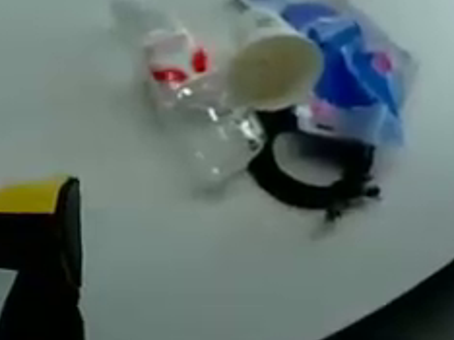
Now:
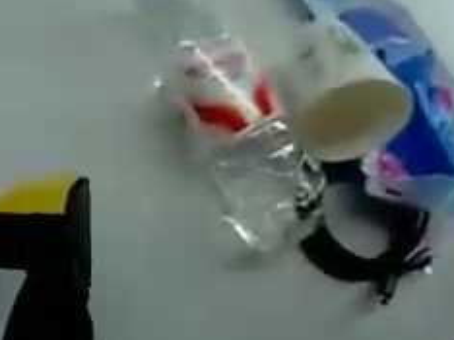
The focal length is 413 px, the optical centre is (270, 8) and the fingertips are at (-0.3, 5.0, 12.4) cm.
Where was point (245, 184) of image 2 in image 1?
[202, 137]
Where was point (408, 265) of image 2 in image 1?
[358, 192]
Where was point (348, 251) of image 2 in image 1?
[299, 182]
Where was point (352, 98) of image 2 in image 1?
[261, 52]
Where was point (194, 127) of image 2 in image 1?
[158, 96]
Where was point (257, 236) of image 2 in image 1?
[216, 174]
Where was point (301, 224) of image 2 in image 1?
[254, 162]
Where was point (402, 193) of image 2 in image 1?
[334, 127]
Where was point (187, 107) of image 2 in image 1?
[147, 77]
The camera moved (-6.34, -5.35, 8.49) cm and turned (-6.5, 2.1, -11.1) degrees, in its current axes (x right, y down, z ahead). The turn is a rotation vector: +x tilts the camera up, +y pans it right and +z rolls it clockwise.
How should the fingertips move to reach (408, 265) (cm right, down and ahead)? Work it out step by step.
Same point in image 1: (358, 192)
Lens distortion: too large to triangulate
Depth by eye: about 23.8 cm
Right of the camera: about 9.7 cm
Down from the camera: about 18.0 cm
From the fingertips = (right, down, depth) - fingertips = (9.7, 18.0, 23.8) - (-0.3, 5.0, 12.4) = (10.0, 13.0, 11.4) cm
Would closing now pinch that exact spot? no
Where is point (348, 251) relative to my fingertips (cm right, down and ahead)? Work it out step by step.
Same point in image 1: (299, 182)
Lens distortion: too large to triangulate
Depth by eye: about 23.1 cm
Right of the camera: about 5.0 cm
Down from the camera: about 15.7 cm
From the fingertips = (right, down, depth) - fingertips = (5.0, 15.7, 23.1) - (-0.3, 5.0, 12.4) = (5.3, 10.7, 10.7) cm
Would closing now pinch that exact spot? no
